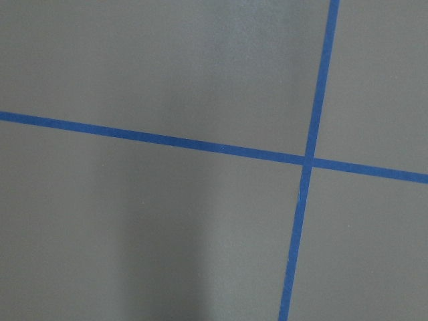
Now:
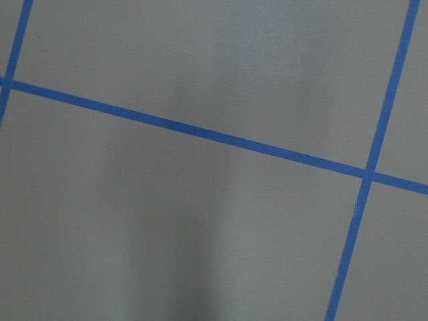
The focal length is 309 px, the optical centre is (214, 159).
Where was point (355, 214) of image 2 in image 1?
[299, 200]
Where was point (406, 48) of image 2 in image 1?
[332, 36]
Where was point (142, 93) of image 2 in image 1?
[83, 103]
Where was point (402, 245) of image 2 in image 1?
[348, 225]
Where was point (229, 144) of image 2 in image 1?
[172, 145]
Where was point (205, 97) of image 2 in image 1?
[144, 101]
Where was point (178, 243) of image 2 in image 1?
[133, 245]
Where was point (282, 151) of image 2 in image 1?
[223, 146]
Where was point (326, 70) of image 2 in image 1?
[257, 65]
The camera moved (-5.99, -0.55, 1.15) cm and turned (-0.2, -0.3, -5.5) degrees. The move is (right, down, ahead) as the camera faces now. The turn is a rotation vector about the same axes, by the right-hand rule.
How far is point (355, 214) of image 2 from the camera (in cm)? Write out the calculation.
Same point in image 1: (299, 200)
Lens distortion: small
With the camera's turn undone = (299, 200) rotated by (0.2, 0.3, 5.5) degrees = (296, 207)
Shift in x = 296 - 355 = -59 px
Pixels from centre = 296 - 214 = 82 px
Depth = (focal length × move right - pixels from centre × move ahead) / shift = (309 × (-5.99) - 82 × 1.15) / (-59) = (-1850.91 - 94.3) / (-59) = -1945.21 / (-59) = 33.0 cm
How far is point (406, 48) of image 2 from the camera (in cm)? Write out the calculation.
Same point in image 1: (332, 36)
Lens distortion: small
With the camera's turn undone = (332, 36) rotated by (0.2, 0.3, 5.5) degrees = (345, 46)
Shift in x = 345 - 406 = -61 px
Pixels from centre = 345 - 214 = 131 px
Depth = (focal length × move right - pixels from centre × move ahead) / shift = (309 × (-5.99) - 131 × 1.15) / (-61) = (-1850.91 - 150.65) / (-61) = -2001.56 / (-61) = 32.8 cm
